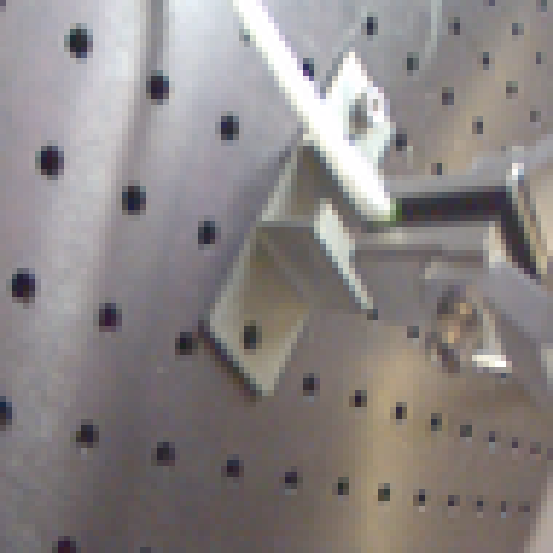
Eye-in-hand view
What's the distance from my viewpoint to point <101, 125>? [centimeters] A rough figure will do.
15 centimeters
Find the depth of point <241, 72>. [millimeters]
181 millimeters
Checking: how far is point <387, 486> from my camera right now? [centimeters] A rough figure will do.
24 centimeters
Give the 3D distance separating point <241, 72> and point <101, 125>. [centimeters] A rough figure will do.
5 centimeters
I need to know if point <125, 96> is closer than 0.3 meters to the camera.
Yep
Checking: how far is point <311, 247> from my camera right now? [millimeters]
172 millimeters
